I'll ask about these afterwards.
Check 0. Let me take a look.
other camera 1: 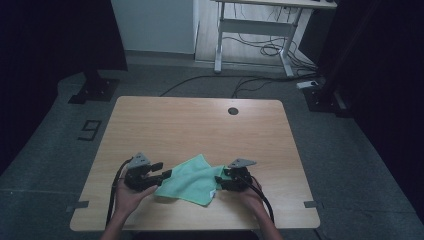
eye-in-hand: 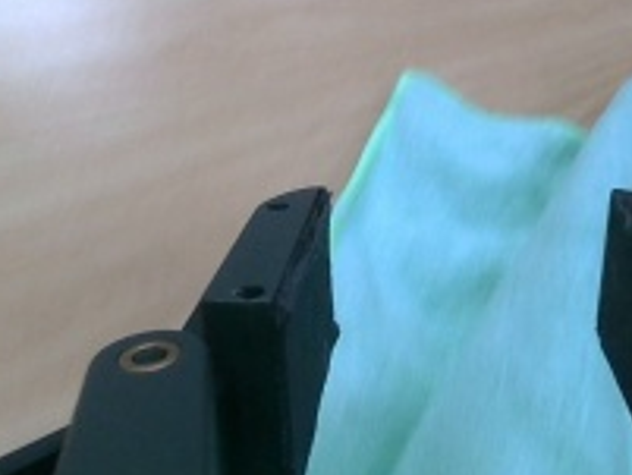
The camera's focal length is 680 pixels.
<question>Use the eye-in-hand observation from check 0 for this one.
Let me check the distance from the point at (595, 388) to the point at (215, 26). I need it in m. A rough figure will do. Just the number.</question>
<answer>0.20</answer>
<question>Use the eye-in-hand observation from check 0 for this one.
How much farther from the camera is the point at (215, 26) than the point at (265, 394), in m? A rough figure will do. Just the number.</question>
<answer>0.21</answer>
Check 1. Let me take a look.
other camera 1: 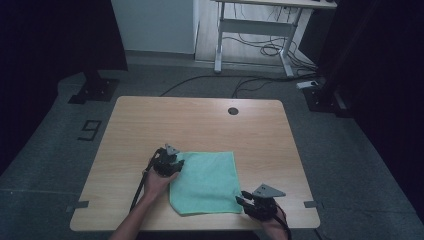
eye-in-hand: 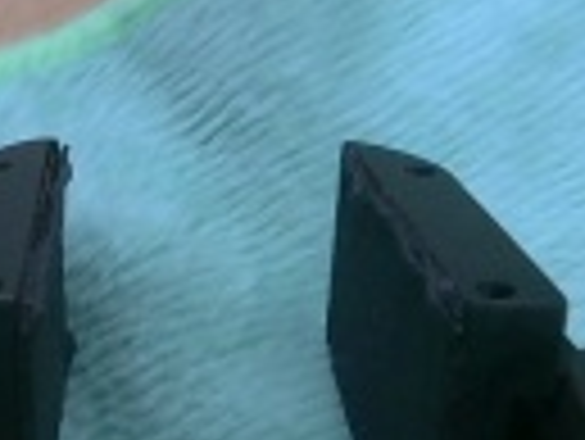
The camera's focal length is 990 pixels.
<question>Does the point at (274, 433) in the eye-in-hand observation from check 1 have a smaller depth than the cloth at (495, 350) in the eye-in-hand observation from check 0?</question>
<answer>yes</answer>
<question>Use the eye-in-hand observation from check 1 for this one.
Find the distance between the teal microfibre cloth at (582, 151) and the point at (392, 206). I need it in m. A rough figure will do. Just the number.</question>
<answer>0.04</answer>
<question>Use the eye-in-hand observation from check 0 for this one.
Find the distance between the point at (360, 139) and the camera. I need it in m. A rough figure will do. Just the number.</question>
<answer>0.26</answer>
